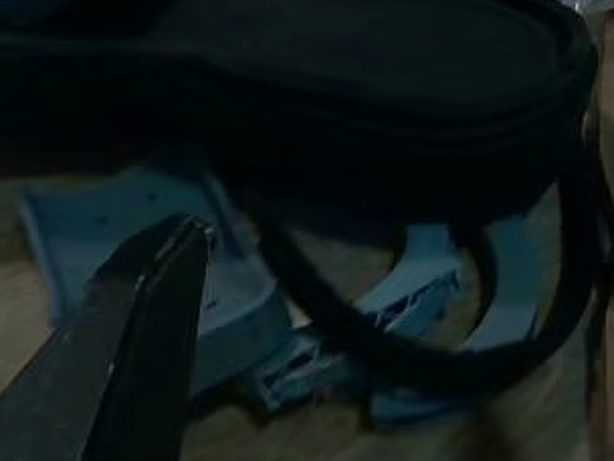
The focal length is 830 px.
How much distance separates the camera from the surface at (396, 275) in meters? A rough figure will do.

0.18 metres

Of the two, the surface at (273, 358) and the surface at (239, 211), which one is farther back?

the surface at (239, 211)

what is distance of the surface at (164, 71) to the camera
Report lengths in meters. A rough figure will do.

0.19 metres

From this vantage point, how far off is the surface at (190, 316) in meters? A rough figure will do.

0.10 metres

